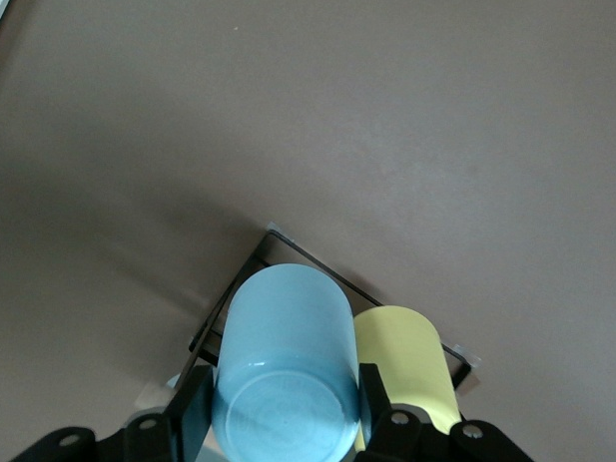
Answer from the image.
Q1. Compute the depth of the light blue cup in camera coordinates. Use cm. Answer in JSON.
A1. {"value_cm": 13.5}

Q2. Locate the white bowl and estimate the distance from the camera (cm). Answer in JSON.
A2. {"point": null, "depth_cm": null}

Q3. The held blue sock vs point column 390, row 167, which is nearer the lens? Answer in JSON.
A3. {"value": null}

Q4. Point column 227, row 97 is how far from the camera (cm)? Answer in JSON.
A4. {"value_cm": 31.4}

Q5. Could you check if point column 512, row 30 is closer to the camera than 62 cm? Answer in JSON.
A5. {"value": true}

